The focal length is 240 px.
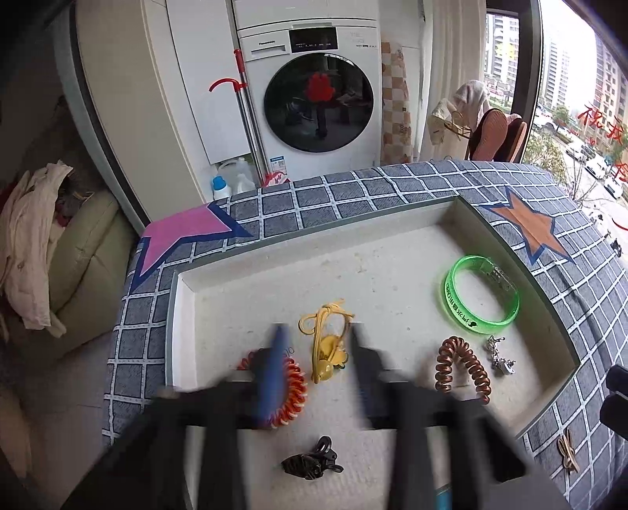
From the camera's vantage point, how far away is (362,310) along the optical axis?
184mm

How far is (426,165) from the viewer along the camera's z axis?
0.319 metres

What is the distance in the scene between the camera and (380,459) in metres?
0.114

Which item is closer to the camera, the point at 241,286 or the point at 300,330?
the point at 300,330

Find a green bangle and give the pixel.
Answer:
[483,298]

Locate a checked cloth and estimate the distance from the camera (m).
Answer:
(353, 196), 0.280 m

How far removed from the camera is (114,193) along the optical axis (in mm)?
666

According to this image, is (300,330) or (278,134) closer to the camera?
(300,330)

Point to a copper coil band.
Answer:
(463, 365)

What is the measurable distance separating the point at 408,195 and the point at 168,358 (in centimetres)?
29.8

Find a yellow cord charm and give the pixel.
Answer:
[326,345]

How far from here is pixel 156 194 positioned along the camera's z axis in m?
0.735

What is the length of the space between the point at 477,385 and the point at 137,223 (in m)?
1.126

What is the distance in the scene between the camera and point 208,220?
0.927 feet

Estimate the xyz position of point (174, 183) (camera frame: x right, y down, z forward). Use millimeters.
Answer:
(-519, -310, 733)

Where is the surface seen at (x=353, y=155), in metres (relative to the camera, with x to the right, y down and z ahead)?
(0.188, -0.573, 1.127)

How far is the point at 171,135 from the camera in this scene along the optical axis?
1.973ft

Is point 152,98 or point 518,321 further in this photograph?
point 152,98

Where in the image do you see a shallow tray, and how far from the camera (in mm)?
(181, 314), 177 mm

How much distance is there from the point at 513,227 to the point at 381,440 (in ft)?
0.918

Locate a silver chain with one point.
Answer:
(494, 353)

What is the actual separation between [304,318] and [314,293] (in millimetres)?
24

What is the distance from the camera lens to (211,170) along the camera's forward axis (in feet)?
3.371
